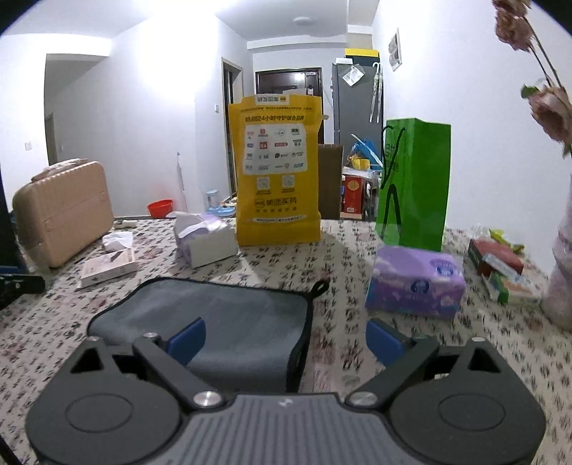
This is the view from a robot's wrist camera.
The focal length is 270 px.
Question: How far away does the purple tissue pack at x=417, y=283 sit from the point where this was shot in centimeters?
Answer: 31

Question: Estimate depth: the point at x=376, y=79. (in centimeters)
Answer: 230

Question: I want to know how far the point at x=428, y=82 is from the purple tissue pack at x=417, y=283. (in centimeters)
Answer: 141

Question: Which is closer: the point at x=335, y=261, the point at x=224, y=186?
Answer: point at x=335, y=261

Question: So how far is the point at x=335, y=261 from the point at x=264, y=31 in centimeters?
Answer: 431

